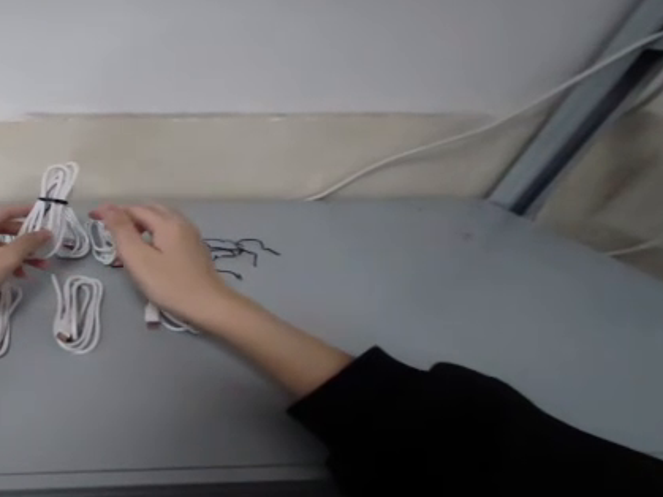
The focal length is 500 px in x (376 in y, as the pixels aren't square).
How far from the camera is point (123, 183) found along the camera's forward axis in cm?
56.5

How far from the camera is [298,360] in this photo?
0.316 meters

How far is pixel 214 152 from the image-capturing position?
592 millimetres

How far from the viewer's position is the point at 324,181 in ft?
2.269

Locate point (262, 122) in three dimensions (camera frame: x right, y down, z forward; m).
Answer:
(-0.062, -0.184, 0.598)

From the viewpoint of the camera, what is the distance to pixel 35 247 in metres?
0.313

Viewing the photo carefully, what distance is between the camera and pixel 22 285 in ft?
1.152

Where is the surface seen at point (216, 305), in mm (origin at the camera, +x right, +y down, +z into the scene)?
(-59, 45, 316)

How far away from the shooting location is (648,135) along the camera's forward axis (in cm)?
81.9

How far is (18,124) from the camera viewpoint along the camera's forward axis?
444 millimetres

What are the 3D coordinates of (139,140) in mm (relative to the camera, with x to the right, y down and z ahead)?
(-179, -157, 532)

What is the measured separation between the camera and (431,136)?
0.697 m
